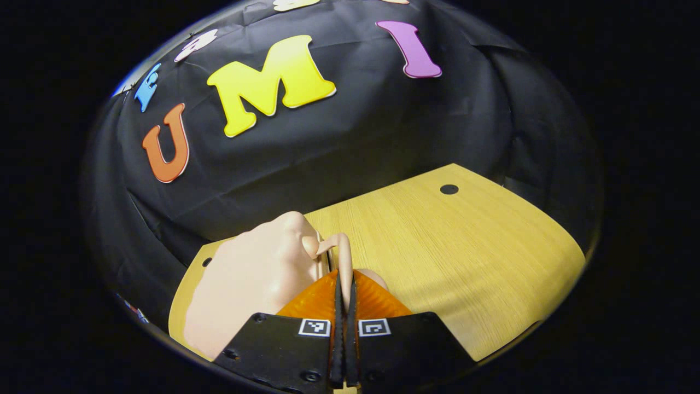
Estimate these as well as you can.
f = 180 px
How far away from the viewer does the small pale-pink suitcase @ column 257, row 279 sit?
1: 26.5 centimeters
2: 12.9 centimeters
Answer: 2
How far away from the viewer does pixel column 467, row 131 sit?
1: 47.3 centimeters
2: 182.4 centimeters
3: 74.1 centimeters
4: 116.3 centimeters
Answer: 1
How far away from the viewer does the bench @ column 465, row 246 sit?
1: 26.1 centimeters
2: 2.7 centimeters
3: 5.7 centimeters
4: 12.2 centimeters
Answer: 1
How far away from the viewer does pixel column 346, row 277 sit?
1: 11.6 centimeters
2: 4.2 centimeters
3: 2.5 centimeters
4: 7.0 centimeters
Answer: 1
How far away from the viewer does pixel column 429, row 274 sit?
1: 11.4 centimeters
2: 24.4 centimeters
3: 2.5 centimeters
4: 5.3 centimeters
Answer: 2
